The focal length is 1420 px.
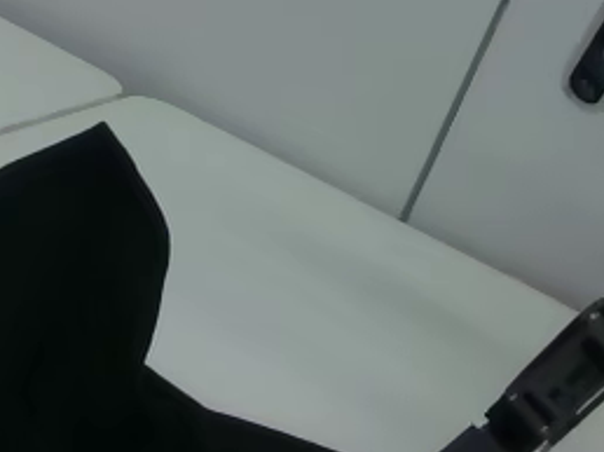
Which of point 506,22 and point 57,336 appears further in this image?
point 506,22

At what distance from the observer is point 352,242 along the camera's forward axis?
864mm

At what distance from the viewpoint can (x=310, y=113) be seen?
951 millimetres

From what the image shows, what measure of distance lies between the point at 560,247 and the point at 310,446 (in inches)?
16.69

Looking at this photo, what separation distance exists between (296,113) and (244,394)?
14.29 inches

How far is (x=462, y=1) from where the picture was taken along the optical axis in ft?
2.97

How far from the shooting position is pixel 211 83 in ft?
3.17

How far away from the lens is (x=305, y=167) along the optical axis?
95.8 centimetres

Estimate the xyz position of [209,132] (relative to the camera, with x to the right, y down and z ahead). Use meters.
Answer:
(-0.062, -0.062, 0.950)

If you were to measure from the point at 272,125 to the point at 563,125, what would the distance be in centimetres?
19.0

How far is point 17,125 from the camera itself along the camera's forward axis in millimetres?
807

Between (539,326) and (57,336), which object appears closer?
(57,336)

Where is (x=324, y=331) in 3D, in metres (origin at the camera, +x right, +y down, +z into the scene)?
(0.011, 0.053, 0.724)

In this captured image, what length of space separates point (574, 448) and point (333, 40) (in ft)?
1.09

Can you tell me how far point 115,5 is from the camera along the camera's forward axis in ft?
3.20

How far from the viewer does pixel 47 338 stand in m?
0.49

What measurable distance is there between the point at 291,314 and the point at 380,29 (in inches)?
10.58

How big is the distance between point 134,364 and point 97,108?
1.333 ft

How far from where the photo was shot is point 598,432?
752 mm

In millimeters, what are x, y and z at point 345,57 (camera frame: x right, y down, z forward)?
(29, -111, 935)
